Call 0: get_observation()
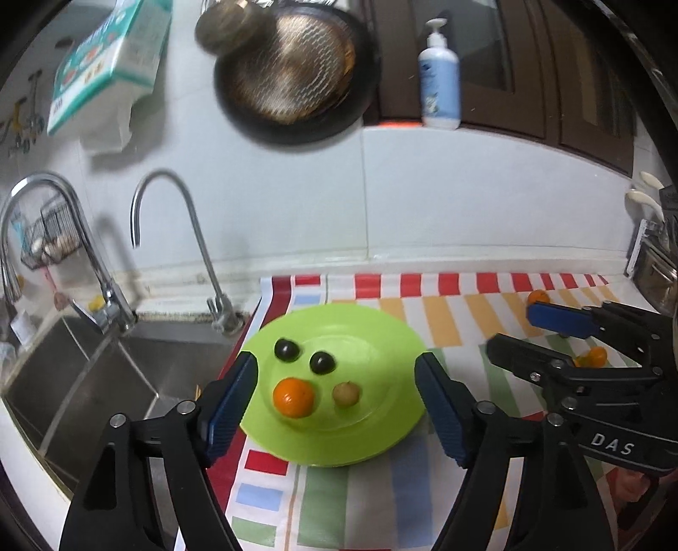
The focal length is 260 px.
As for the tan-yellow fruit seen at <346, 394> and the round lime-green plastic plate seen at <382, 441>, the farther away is the tan-yellow fruit.
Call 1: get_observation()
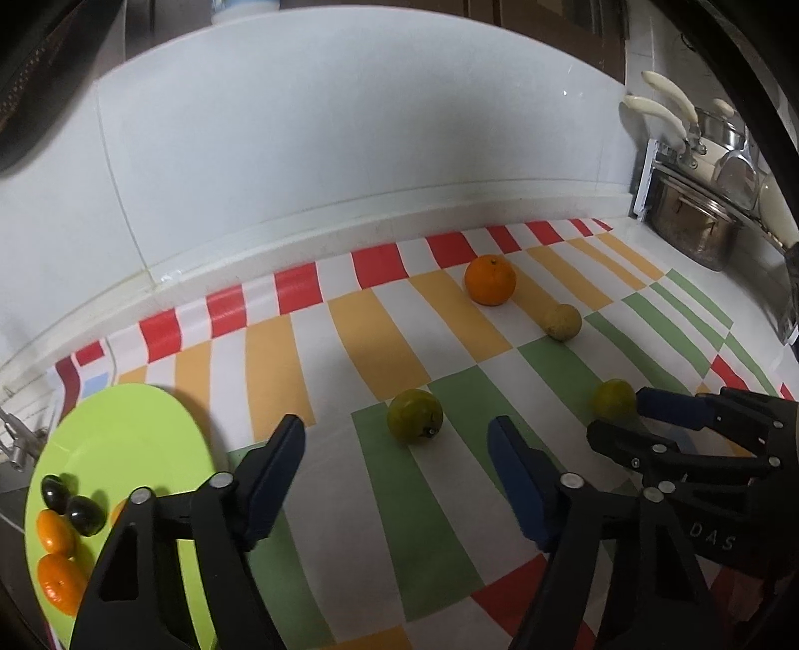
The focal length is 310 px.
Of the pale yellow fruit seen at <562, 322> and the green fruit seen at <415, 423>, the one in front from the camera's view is the green fruit.
